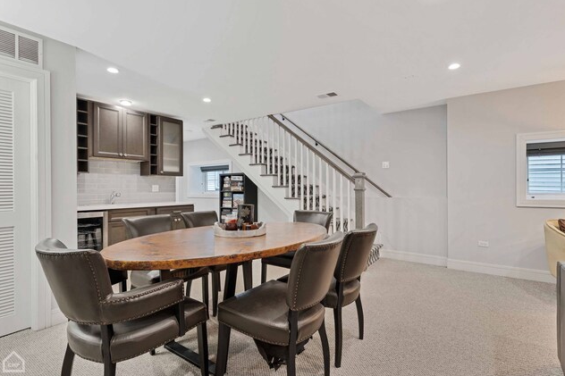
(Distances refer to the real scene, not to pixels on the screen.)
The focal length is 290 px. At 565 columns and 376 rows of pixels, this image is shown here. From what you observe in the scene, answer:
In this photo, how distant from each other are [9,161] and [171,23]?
5.64 ft

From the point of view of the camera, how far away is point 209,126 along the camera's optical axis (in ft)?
18.9

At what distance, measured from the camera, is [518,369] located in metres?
1.88

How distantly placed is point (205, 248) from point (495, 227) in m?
4.01

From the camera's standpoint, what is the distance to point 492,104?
3885 mm

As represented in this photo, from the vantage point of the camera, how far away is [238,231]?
81.9 inches

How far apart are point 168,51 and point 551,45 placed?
3.44 meters

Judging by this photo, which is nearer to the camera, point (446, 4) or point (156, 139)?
point (446, 4)

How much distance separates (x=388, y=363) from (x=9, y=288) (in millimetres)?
2971

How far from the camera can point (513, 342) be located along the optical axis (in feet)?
7.22

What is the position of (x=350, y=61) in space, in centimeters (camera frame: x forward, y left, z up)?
(283, -68, 126)

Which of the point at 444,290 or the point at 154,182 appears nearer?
the point at 444,290

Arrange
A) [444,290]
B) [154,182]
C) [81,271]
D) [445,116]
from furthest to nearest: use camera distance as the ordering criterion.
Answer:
[154,182] > [445,116] > [444,290] > [81,271]

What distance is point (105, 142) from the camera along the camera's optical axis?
14.1ft

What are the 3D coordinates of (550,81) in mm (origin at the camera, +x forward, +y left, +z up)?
(3499, -3288, 1307)

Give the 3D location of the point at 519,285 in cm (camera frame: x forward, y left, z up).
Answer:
(348, -289, -118)

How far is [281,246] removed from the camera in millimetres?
1736

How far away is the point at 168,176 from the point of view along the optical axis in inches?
214

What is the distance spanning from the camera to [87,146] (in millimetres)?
4144

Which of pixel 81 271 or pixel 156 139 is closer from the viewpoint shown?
pixel 81 271

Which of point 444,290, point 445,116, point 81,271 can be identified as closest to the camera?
point 81,271

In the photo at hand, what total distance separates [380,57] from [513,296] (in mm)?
2947

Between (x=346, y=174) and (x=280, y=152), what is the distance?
1518 millimetres
